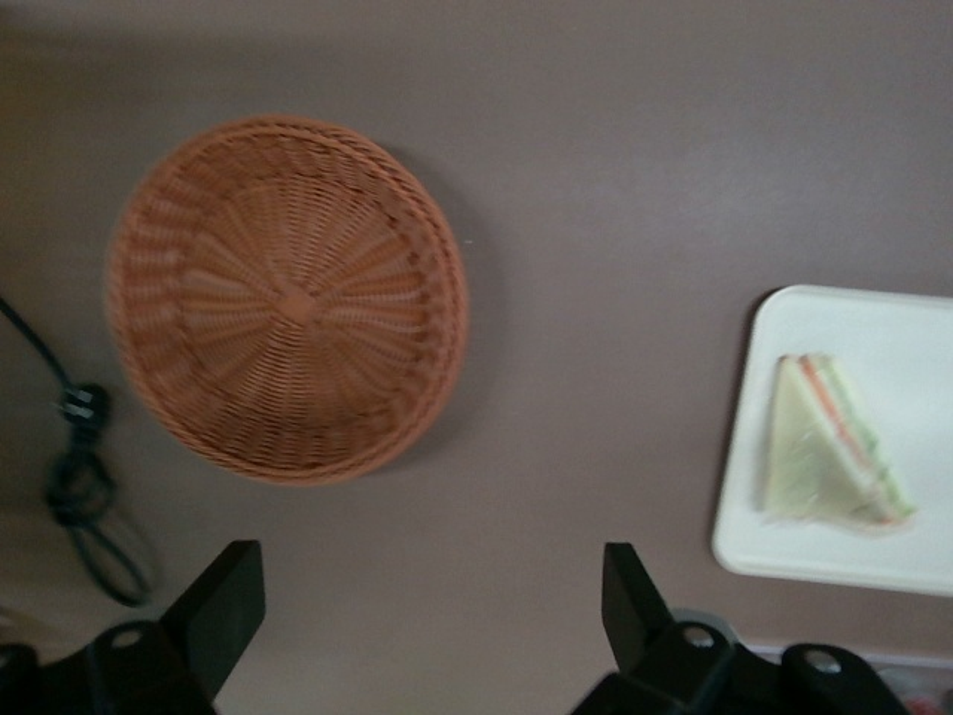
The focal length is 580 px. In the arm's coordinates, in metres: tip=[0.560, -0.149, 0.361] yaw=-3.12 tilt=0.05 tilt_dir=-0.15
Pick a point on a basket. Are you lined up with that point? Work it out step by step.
Basket: at (289, 286)
Where the gripper would land: (486, 361)
Error right in the image ≈ -0.168 m
Error up in the image ≈ 0.068 m
Image right, in the arm's axes = (cos(yaw), sin(yaw)) = (cos(-3.12), sin(-3.12)) = (-1.000, -0.022)
Image up, in the arm's axes = (-sin(yaw), cos(yaw)) = (0.022, -1.000)
Move = error right × image right + error up × image up = -0.168 × (-1.000, -0.022) + 0.068 × (0.022, -1.000) = (0.169, -0.064) m
Target = tip + move = (0.560, -0.149) + (0.169, -0.064) = (0.729, -0.213) m
Length of the move = √(0.169² + (-0.064)²) = 0.181 m
Lined up (within 0.02 m)? 0.181 ≥ 0.02, so no
